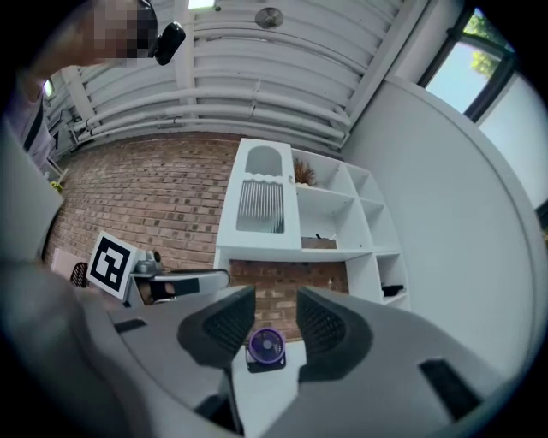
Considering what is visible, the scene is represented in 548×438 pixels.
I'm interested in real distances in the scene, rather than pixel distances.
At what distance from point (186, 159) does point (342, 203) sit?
1.265m

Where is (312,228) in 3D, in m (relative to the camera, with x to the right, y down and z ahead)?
(0.247, 0.052, 0.800)

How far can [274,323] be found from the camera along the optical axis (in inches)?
23.04

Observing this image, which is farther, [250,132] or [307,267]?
[250,132]

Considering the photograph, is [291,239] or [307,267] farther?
[307,267]

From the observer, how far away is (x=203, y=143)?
3.472 ft

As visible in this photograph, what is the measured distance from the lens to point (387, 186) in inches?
33.04

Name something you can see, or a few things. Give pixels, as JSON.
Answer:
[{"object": "far-off purple fan", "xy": [265, 347]}]

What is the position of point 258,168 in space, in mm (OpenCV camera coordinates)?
(-82, -272, 635)

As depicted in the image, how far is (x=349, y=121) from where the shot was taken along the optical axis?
1.025 m

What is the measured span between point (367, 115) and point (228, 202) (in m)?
1.686

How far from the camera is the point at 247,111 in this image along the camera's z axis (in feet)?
3.215

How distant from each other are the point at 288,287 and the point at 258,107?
1.544 meters

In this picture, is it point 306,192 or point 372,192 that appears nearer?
point 306,192

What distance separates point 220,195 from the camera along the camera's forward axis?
85.0cm

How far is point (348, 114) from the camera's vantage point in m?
1.136

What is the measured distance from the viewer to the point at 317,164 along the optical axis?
84.0 cm

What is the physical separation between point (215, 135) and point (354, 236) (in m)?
1.528
